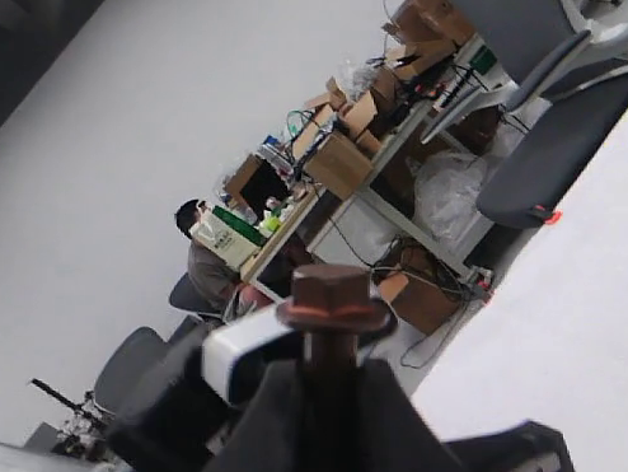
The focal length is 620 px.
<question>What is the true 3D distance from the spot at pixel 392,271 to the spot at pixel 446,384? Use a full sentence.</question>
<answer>The straight-line distance between the spot at pixel 392,271 and the spot at pixel 446,384 is 1.75m.</answer>
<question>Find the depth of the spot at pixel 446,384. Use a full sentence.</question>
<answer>From where the picture was taken, the spot at pixel 446,384 is about 0.68m away.</answer>
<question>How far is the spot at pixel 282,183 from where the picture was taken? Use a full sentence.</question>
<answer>In this image, the depth of the spot at pixel 282,183 is roughly 3.17m.</answer>
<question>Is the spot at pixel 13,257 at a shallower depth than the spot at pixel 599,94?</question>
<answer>No.</answer>
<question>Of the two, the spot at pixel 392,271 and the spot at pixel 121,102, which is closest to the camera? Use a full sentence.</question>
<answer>Of the spot at pixel 392,271 and the spot at pixel 121,102, the one in front from the camera's view is the spot at pixel 392,271.</answer>
